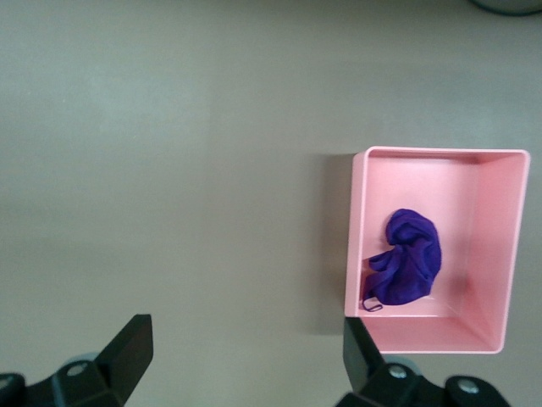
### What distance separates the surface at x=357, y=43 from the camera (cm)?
53.8

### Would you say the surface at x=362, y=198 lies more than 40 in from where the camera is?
no

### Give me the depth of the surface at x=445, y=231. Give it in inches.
23.0

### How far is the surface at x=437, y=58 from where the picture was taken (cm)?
54.3

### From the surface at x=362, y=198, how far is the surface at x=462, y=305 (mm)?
317

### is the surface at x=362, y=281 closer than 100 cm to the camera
yes

